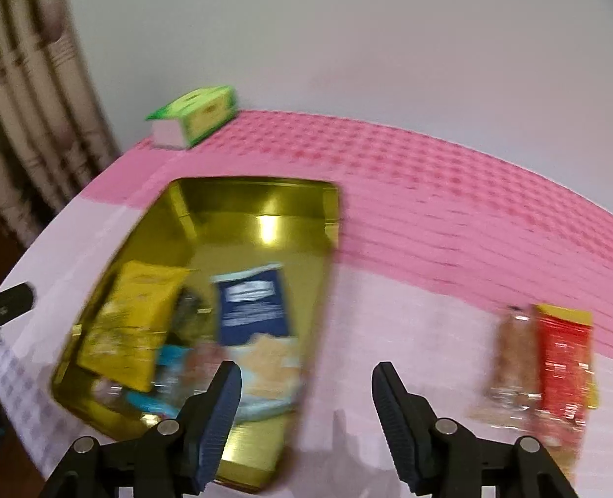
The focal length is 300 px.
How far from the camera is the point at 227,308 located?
0.214 meters

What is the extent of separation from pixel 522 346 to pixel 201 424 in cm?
21.8

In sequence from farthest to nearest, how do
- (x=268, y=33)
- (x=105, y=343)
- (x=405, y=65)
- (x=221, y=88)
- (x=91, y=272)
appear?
(x=221, y=88), (x=268, y=33), (x=405, y=65), (x=91, y=272), (x=105, y=343)

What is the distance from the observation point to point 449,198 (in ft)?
1.044

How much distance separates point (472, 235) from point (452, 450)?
0.267 m

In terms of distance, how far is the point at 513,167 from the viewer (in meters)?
0.376

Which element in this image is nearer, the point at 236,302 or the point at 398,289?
the point at 236,302

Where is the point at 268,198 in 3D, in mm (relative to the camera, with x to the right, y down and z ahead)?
(-36, -49, 286)

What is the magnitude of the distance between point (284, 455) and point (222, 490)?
48 mm

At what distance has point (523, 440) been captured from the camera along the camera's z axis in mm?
54

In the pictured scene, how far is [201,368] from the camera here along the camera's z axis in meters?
0.164

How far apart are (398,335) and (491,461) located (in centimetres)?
15.9

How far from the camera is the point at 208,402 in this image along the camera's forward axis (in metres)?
0.080

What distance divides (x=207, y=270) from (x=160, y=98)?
0.558 meters

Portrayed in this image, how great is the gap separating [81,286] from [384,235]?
0.326 m

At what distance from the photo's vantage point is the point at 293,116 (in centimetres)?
48.8

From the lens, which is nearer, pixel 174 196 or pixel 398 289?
pixel 398 289

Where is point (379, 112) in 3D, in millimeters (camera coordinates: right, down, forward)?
(116, -223, 441)

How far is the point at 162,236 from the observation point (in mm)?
278

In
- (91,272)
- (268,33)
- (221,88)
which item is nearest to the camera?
(91,272)

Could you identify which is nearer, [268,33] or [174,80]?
[268,33]

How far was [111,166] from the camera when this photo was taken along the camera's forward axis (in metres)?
0.445

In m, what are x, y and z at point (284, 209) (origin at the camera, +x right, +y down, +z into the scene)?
(-0.021, -0.039, 0.292)
